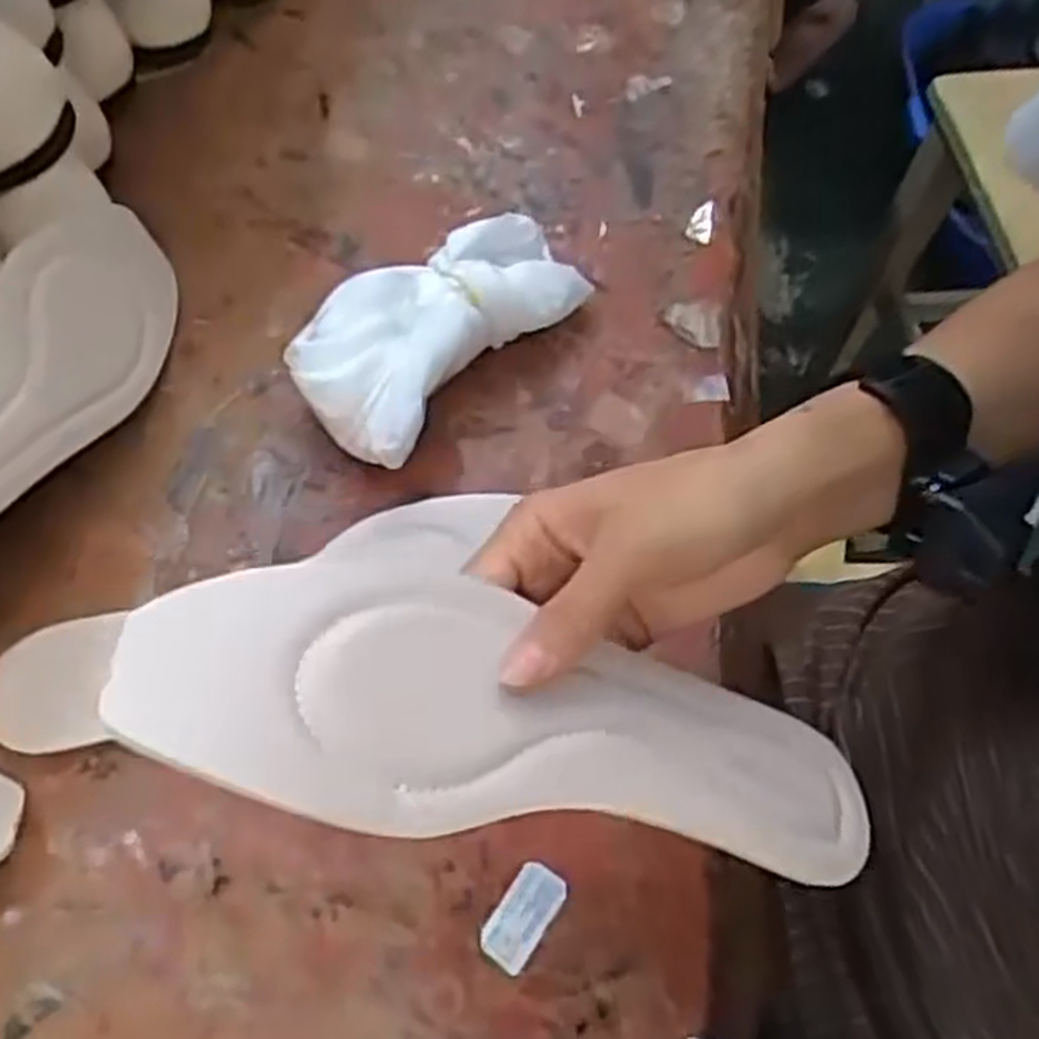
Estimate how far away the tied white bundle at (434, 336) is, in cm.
50.7
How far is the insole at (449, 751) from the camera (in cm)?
32.2
